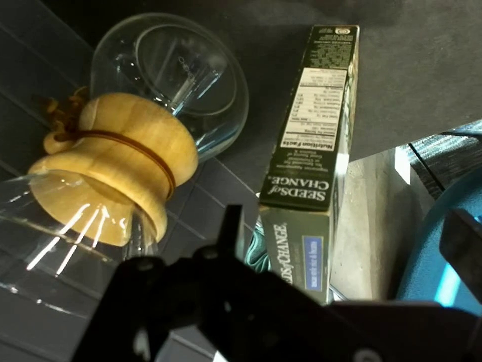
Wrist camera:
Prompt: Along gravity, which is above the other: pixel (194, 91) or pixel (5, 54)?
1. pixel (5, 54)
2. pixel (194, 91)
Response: 1

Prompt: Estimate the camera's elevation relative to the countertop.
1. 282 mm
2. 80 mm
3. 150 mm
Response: 1

